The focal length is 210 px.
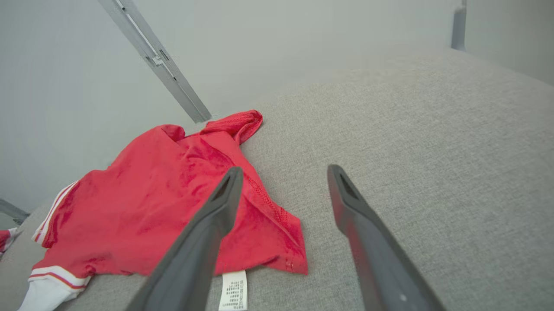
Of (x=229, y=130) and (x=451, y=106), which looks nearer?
(x=451, y=106)

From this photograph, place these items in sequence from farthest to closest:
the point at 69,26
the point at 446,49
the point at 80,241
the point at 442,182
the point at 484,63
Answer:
the point at 69,26, the point at 446,49, the point at 80,241, the point at 484,63, the point at 442,182

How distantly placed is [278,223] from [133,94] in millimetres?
784

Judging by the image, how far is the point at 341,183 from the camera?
0.09 meters

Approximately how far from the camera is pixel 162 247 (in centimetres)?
21.7

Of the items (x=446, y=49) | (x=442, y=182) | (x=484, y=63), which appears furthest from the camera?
(x=446, y=49)

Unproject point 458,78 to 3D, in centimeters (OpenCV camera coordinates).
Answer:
(23.4, -9.9, 26.6)

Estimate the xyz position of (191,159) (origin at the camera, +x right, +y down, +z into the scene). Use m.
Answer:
(-0.122, 0.007, 0.306)

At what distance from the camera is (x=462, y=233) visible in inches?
5.93

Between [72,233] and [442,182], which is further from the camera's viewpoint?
[72,233]

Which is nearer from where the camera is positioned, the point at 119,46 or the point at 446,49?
the point at 446,49

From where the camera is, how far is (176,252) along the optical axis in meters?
0.06

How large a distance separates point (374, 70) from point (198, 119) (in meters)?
0.66

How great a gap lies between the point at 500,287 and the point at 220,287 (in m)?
0.20

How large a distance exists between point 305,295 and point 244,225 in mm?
79

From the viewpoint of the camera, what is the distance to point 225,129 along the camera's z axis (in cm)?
32.8

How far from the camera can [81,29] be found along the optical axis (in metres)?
0.59

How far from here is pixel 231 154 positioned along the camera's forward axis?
0.27 m

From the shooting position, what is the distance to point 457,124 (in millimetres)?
214

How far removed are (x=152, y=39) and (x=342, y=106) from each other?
2.112 ft

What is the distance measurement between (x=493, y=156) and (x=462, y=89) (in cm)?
11.2

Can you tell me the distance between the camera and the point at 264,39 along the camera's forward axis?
2.230 feet

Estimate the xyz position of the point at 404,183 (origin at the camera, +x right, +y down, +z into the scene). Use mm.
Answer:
(116, 26, 191)
